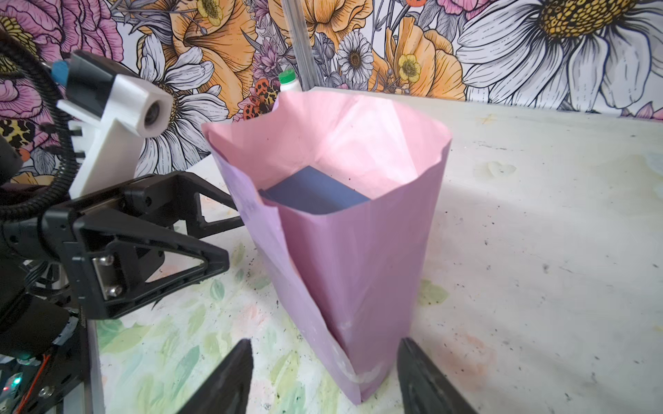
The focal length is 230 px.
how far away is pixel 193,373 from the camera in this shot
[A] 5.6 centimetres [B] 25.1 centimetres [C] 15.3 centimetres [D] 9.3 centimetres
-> B
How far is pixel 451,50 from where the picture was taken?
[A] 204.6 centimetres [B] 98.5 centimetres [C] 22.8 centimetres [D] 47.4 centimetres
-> D
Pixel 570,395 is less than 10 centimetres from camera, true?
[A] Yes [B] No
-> B
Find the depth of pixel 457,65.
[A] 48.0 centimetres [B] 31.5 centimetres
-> A
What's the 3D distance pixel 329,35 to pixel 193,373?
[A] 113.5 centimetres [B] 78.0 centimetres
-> B
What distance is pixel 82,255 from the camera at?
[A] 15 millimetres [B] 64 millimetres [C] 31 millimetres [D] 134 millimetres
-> D
